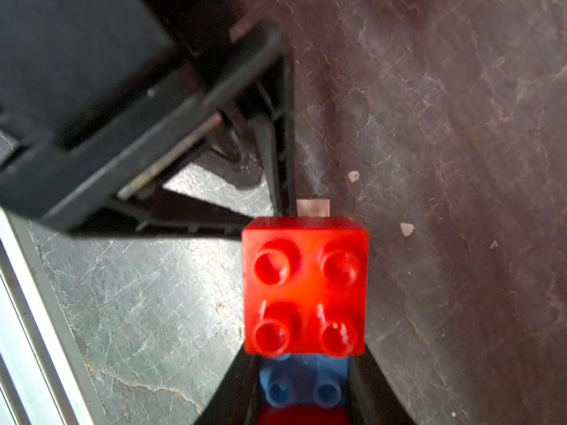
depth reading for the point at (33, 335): 17.2 cm
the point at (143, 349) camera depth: 16.9 cm
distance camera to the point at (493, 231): 15.2 cm
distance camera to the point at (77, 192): 5.1 cm
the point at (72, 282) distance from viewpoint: 16.9 cm
